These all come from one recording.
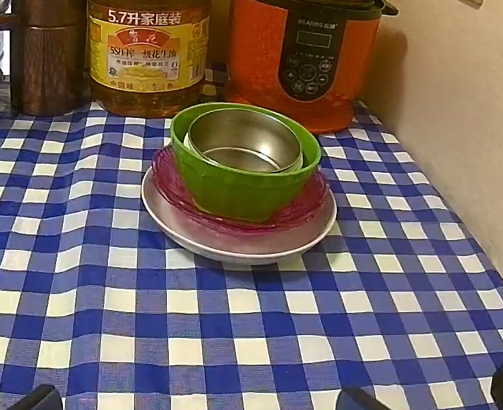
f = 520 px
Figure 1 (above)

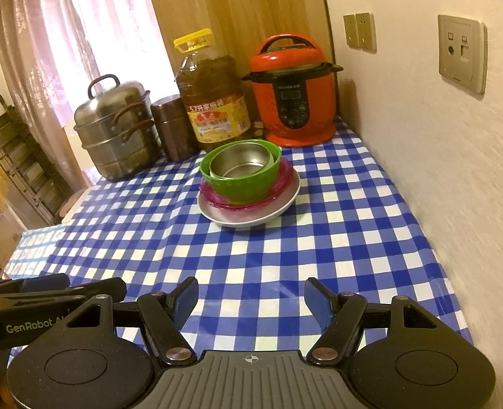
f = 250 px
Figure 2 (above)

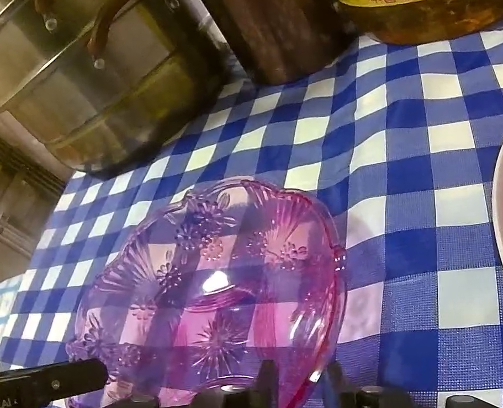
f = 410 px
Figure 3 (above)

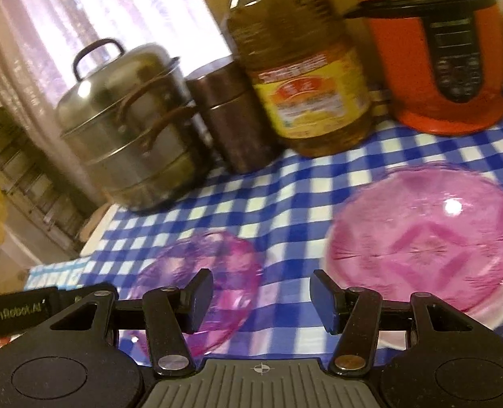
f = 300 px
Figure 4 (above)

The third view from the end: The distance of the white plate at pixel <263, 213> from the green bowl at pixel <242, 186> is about 5.7cm.
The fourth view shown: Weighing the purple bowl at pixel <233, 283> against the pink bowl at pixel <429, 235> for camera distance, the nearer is the pink bowl.
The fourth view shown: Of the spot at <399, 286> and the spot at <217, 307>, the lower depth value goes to the spot at <399, 286>.
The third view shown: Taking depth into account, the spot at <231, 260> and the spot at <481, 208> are 16.0cm apart.
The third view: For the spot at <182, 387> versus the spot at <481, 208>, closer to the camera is the spot at <481, 208>.
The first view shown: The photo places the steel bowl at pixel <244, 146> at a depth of 56.0cm.
